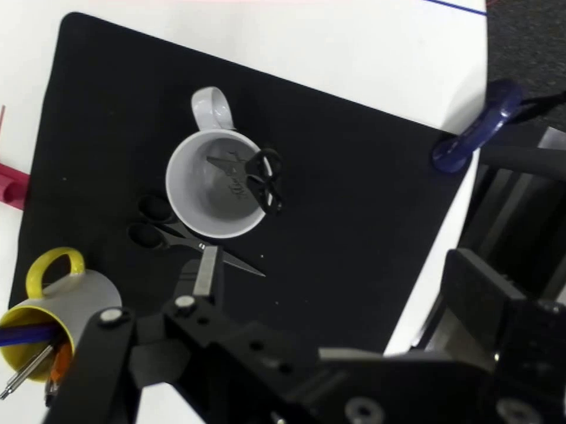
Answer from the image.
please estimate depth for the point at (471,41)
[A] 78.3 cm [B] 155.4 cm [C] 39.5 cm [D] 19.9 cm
C
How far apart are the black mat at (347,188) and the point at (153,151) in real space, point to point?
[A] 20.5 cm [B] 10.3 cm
A
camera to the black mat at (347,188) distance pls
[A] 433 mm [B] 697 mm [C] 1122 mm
A
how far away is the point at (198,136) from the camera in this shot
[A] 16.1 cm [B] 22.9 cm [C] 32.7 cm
C
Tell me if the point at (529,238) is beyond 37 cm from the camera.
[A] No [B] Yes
B
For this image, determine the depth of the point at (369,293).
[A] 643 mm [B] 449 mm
B
